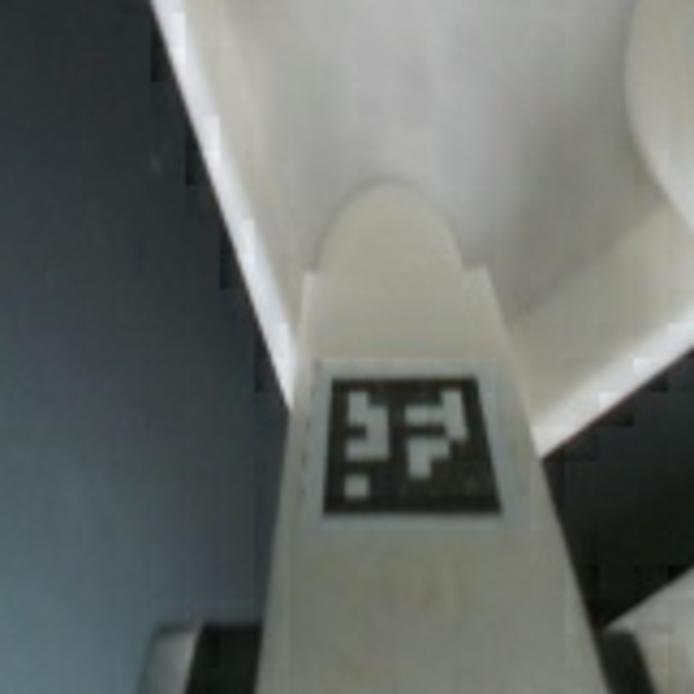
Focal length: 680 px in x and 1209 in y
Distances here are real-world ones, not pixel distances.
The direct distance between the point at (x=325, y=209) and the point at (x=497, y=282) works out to 37 mm.
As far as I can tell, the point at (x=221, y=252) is 143 mm from the camera.
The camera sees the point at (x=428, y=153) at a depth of 136 mm.
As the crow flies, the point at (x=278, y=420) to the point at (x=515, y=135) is 61 mm.
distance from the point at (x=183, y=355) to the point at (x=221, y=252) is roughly 16 mm
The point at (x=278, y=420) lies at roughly 151 mm from the camera.
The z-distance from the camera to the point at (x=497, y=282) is 141 mm.
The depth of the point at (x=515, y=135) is 134 mm.
